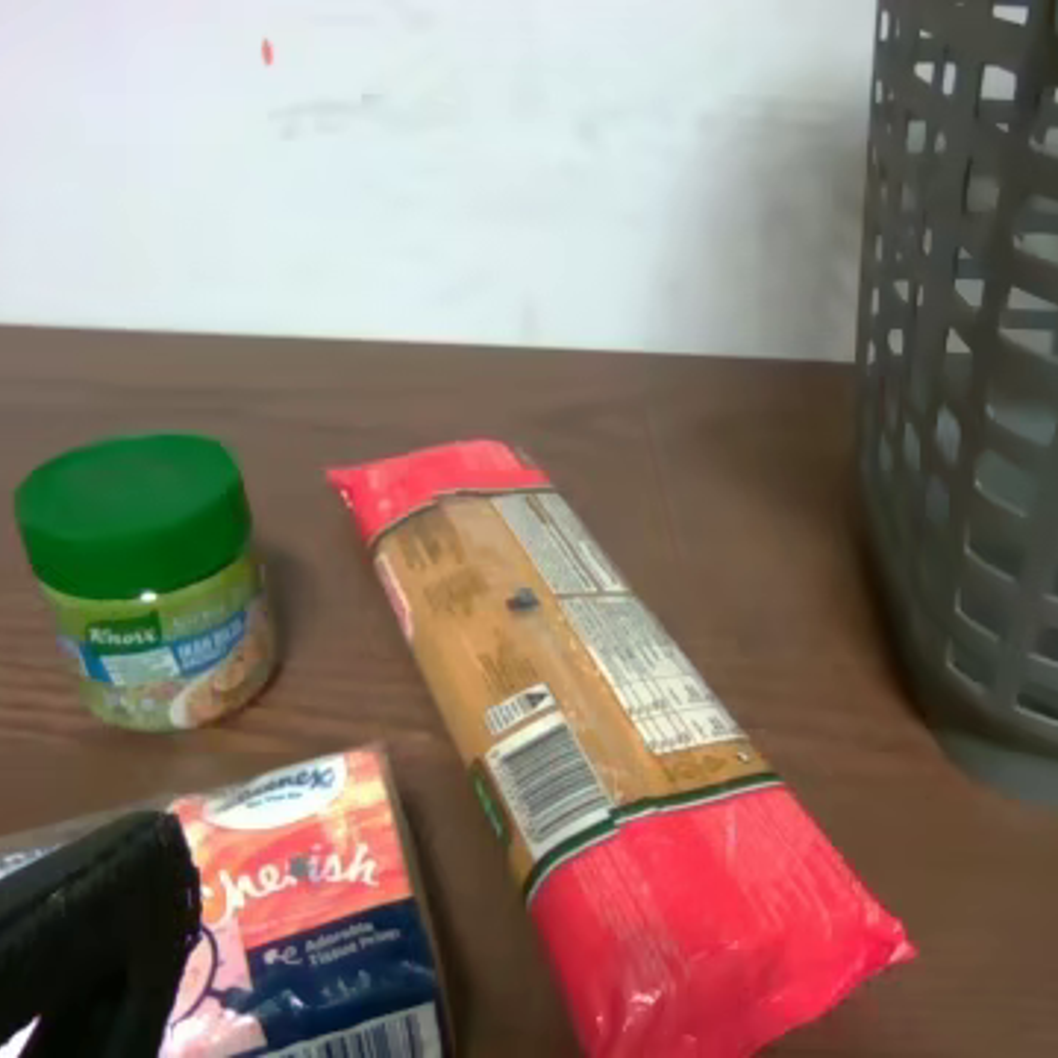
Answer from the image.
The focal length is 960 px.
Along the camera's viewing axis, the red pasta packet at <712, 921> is 24.0cm out.
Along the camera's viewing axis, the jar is 29.1cm out.
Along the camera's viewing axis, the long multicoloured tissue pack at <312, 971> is 20.1cm out.
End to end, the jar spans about 10.0cm.
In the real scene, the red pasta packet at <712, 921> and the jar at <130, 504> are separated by 21.1cm, point to point.
